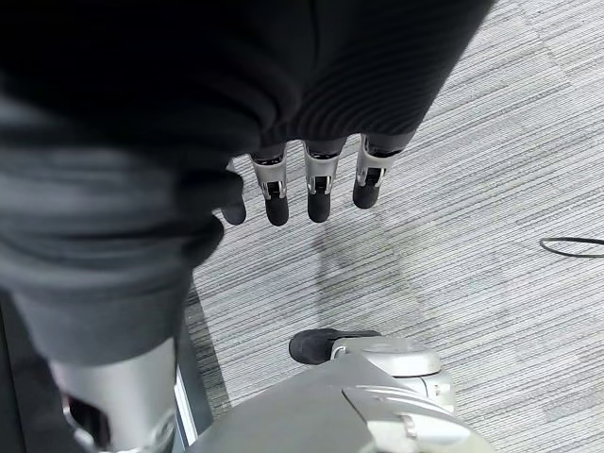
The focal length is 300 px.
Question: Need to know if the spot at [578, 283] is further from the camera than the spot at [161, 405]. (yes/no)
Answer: Yes.

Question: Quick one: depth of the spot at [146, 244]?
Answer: The depth is 6.1 cm.

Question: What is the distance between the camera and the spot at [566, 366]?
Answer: Close to 51.9 cm.

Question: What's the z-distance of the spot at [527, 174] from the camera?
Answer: I'd say 55.4 cm.

